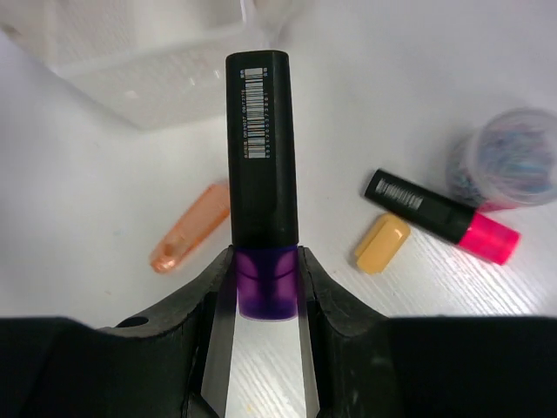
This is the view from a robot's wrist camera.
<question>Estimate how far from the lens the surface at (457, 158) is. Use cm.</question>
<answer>23.7 cm</answer>
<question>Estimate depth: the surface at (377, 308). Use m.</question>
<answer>0.250 m</answer>
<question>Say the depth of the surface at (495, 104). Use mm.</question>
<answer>252 mm</answer>
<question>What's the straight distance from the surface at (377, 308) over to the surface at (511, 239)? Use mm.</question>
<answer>101 mm</answer>
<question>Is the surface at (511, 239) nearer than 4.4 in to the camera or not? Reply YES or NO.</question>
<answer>NO</answer>
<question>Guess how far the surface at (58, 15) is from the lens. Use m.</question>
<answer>0.205 m</answer>
